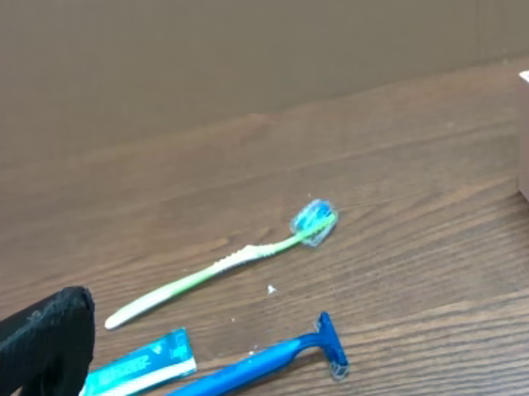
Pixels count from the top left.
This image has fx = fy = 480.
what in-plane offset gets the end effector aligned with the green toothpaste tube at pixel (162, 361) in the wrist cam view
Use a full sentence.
The alignment correction needed for the green toothpaste tube at pixel (162, 361) in the gripper's own frame is 4.2 inches left and 7.2 inches down.
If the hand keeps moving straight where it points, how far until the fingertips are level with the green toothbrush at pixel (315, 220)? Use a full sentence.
The fingertips would draw even with the green toothbrush at pixel (315, 220) after a forward move of 9.8 inches.
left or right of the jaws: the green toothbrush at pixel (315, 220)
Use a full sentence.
From the hand's current position, the green toothbrush at pixel (315, 220) is to the left.
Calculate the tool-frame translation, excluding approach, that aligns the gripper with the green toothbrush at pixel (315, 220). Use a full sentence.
Aligning the claw with the green toothbrush at pixel (315, 220) in the end effector's frame takes 0.5 inches left and 6.1 inches down.
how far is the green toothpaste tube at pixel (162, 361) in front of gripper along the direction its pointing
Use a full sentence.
To be level with the green toothpaste tube at pixel (162, 361), the gripper must still advance 5.3 inches.
